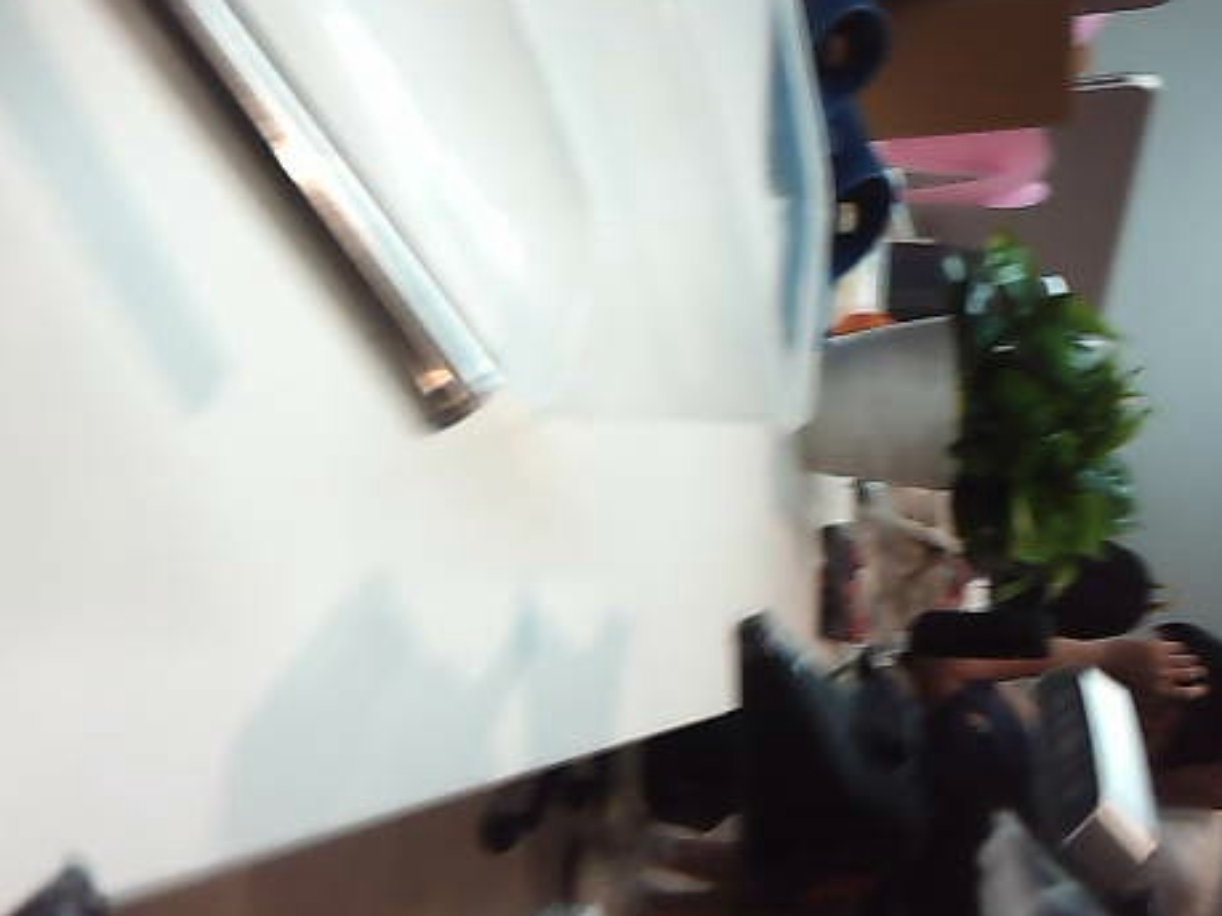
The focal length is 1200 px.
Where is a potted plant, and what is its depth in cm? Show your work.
Location: (1005, 406)
Edge pixels: (887, 328), (1114, 534)
Size in pixels = √((1114 − 887)² + (534 − 328)²) = 307 px
Physical size ≈ 25.0 cm
Depth = focal length × physical size / size in pixels = 1200 × 25.0 / 307 = 97.7 cm
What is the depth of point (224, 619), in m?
0.295
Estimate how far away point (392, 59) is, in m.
0.378
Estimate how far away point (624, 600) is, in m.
0.567
